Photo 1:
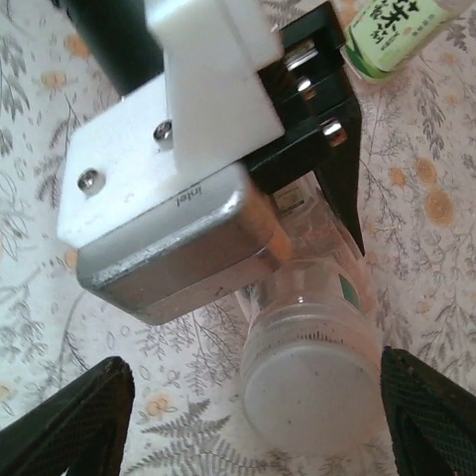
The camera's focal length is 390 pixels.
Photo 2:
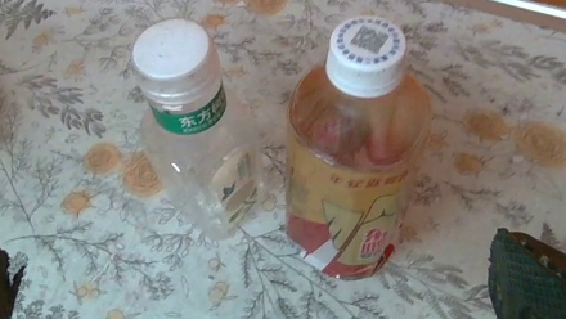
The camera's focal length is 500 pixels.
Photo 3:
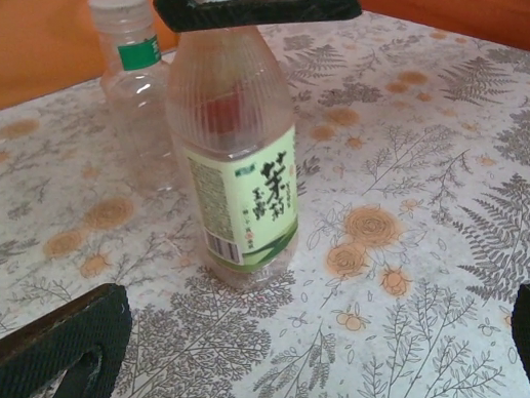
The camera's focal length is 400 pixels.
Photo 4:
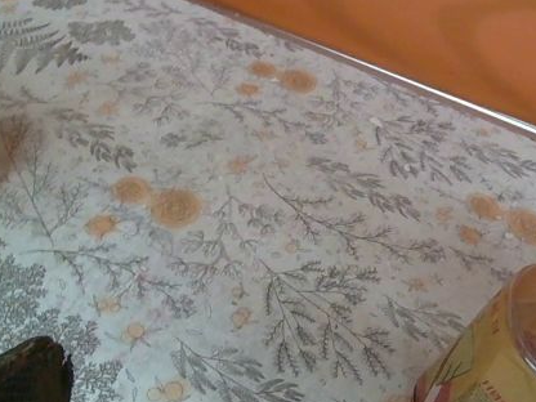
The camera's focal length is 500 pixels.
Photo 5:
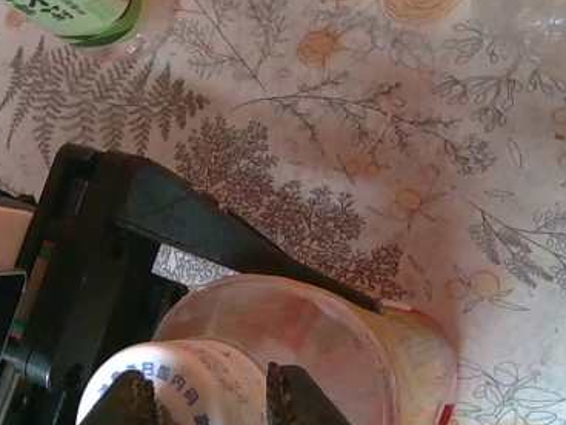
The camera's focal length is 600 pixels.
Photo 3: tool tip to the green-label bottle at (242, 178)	0.13m.
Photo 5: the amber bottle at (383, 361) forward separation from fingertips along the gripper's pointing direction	0.03m.
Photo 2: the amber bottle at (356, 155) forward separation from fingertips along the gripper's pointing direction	0.11m.
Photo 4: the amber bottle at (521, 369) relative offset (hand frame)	0.08m right, then 0.08m down, then 0.07m forward.
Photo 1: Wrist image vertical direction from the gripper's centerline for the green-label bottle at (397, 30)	Up.
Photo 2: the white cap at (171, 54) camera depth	0.23m.
